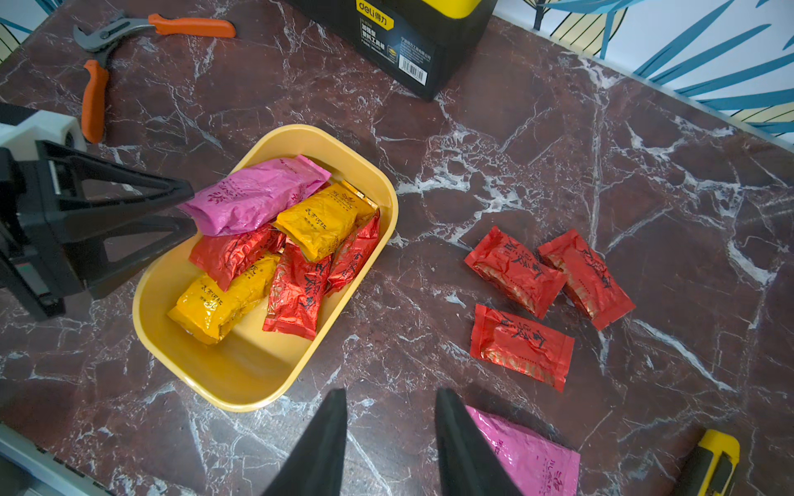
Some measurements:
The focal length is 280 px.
Turned upside down by a half turn, would the image show the yellow tea bag at (208, 311) in its left half?
[A] no [B] yes
-> [A] no
If you covered the half of the photo that does show the red sachet at (594, 292), which half would stay visible, left or right?
[A] left [B] right
-> [A] left
